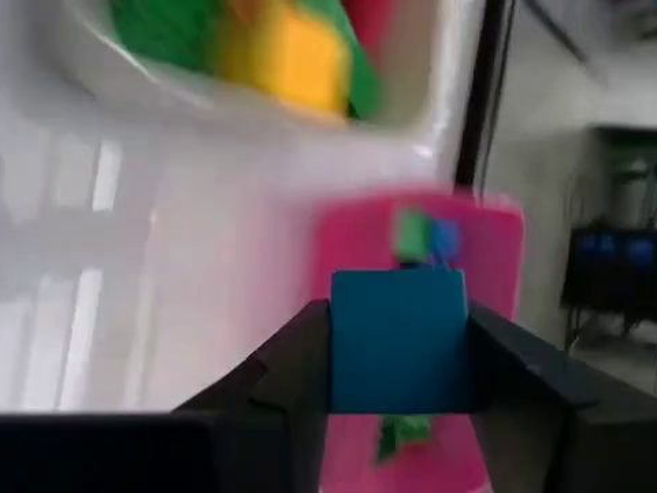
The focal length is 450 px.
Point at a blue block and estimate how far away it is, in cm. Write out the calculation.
Pixel: (397, 349)
Edge pixels: (397, 269), (402, 414)
Span in the image = sqrt((402 - 397)^2 + (414 - 269)^2) = 145 px
True span ≈ 2.9 cm
Depth = focal length * true span / span in the image = 450 * 2.9 / 145 = 9.0 cm
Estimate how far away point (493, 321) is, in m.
0.090
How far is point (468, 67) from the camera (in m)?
0.347
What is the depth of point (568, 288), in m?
2.552
